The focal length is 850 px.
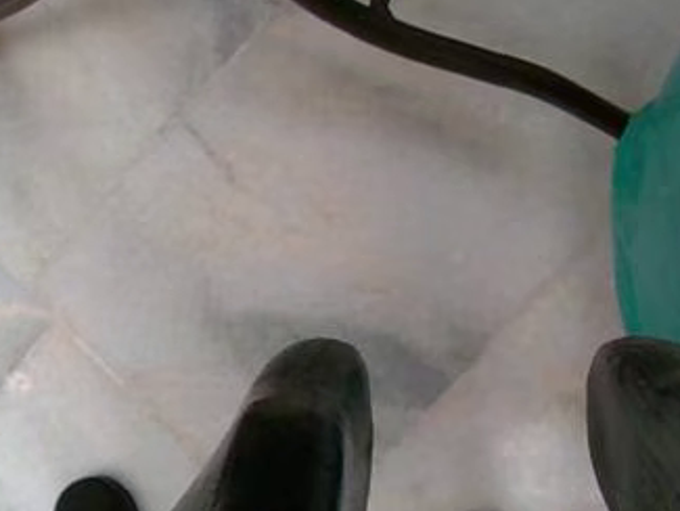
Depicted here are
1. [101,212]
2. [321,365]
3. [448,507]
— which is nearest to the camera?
[321,365]

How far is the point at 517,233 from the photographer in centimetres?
65.7

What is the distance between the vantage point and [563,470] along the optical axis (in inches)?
24.09

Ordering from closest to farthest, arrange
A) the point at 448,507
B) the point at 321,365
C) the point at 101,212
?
1. the point at 321,365
2. the point at 448,507
3. the point at 101,212

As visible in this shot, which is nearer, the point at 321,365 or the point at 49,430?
the point at 321,365

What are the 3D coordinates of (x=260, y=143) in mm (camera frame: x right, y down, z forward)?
(-65, -91, 706)

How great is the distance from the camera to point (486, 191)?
0.67 metres

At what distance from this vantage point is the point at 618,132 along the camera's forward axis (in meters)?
0.62

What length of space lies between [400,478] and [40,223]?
0.37m

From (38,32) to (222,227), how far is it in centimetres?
25.2

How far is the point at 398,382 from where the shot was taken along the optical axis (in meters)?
0.65

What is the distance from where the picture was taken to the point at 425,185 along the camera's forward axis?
2.220 feet

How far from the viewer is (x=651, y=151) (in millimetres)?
421

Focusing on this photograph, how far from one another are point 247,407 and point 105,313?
2.110 ft

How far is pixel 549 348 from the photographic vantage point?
2.080 ft

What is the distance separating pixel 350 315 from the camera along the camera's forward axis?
663mm

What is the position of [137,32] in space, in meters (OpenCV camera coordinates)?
(-0.174, -0.191, 0.746)

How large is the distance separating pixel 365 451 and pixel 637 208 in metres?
0.38

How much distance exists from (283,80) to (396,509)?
0.36 m

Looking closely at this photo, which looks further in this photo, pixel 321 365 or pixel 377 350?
pixel 377 350

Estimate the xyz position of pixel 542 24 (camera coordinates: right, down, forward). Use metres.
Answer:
(0.166, -0.187, 0.692)

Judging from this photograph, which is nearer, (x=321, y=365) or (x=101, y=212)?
(x=321, y=365)

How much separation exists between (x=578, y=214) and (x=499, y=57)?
0.15 meters
